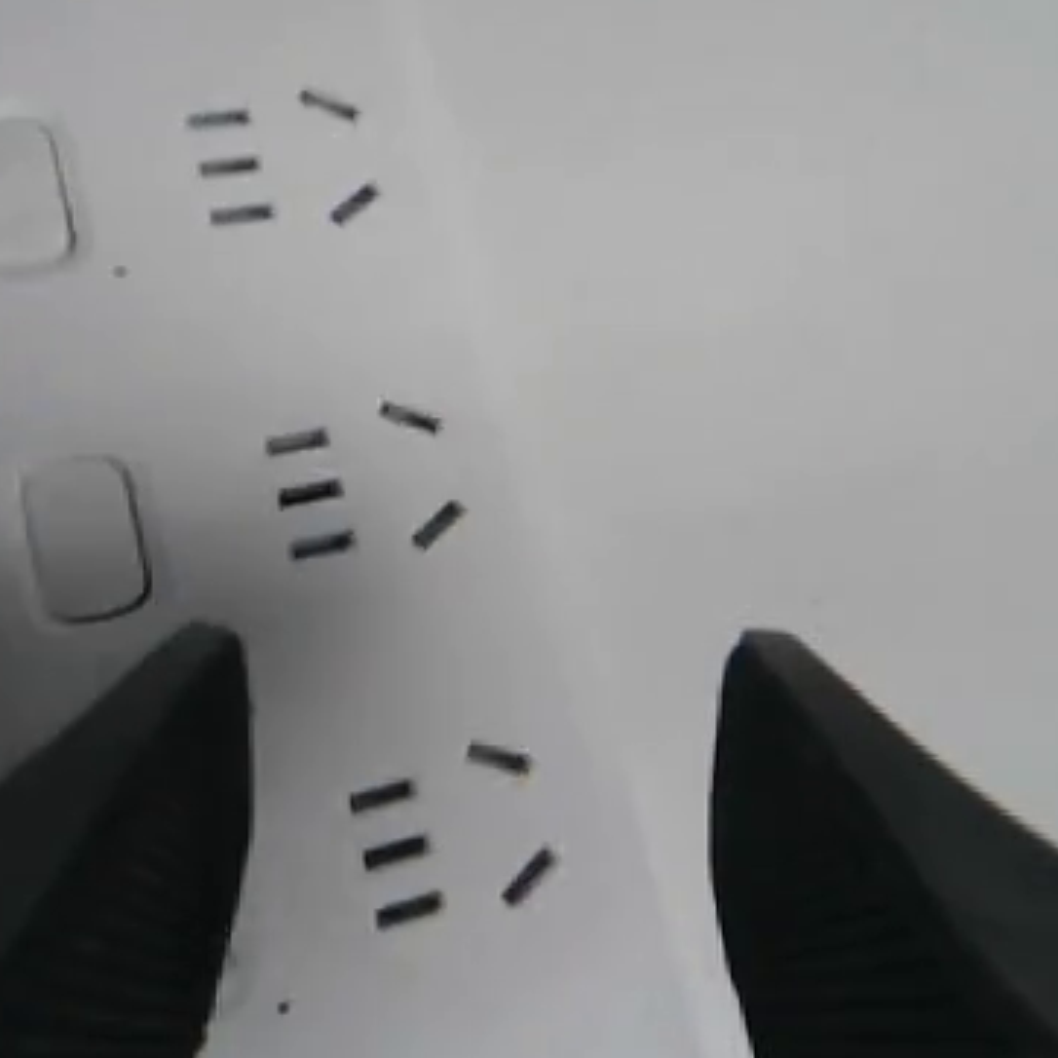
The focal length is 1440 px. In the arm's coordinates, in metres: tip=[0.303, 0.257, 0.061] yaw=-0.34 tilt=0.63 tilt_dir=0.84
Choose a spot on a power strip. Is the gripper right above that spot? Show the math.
Power strip: at (168, 246)
Spot straight below the gripper: (366, 782)
Gap right in the image ≈ -0.025 m
Gap up in the image ≈ 0.062 m
Image right, in the arm's axes = (cos(yaw), sin(yaw)) = (cos(-0.34), sin(-0.34)) = (0.943, -0.333)
Image up, in the arm's axes = (-sin(yaw), cos(yaw)) = (0.333, 0.943)
Move = gap right * image right + gap up * image up = -0.025 * (0.943, -0.333) + 0.062 * (0.333, 0.943) = (-0.003, 0.067) m
Target = tip + move = (0.303, 0.257) + (-0.003, 0.067) = (0.300, 0.324) m
Length of the move = sqrt((-0.003)^2 + 0.067^2) = 0.067 m
Lined up (within 0.02 m)? 0.067 >= 0.02, so no
